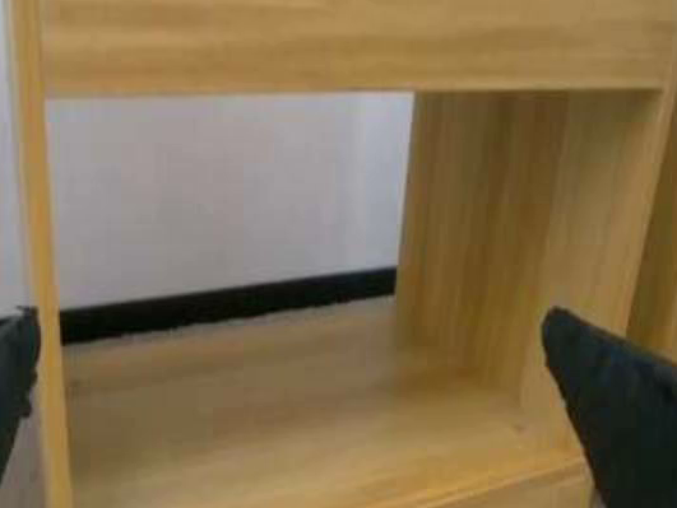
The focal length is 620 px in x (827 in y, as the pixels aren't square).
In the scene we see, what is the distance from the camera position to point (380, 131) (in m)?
1.21

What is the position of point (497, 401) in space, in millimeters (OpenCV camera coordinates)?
(186, 133, 760)

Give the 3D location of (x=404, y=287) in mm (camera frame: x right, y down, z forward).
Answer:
(96, 39, 967)

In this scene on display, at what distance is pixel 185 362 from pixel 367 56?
1.423 feet

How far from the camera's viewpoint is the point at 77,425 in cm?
63.0

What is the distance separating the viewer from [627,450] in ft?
0.35

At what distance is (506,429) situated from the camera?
2.321 feet

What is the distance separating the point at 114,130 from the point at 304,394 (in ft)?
1.60

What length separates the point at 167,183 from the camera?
1.03m

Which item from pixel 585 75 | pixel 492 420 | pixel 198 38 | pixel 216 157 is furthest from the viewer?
pixel 216 157

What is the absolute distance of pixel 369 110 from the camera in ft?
3.90

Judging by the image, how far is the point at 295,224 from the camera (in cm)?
116.4

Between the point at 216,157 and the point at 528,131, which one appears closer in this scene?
the point at 528,131

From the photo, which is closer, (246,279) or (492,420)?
(492,420)

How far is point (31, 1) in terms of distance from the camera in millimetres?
335

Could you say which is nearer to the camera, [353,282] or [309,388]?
[309,388]

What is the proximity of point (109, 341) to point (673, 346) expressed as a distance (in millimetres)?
815

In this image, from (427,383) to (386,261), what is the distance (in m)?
0.51

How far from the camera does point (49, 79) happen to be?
13.84 inches

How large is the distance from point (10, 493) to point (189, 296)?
46.7cm

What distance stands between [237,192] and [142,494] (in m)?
0.61

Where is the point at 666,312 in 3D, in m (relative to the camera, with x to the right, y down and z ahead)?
(0.332, 0.048, 0.687)

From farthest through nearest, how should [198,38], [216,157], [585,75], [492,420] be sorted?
[216,157]
[492,420]
[585,75]
[198,38]
